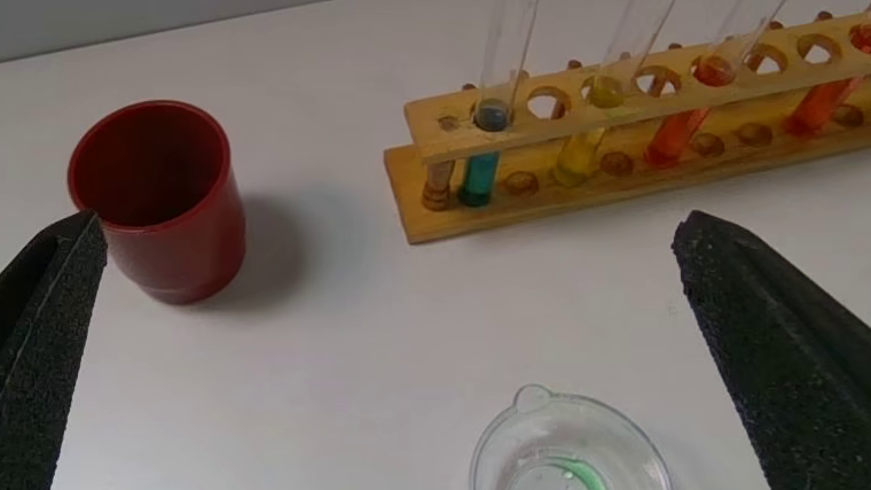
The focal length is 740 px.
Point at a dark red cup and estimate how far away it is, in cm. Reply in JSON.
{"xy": [150, 175], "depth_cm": 42.6}
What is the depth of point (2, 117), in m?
0.516
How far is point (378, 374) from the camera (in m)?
0.404
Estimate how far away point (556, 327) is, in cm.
41.1
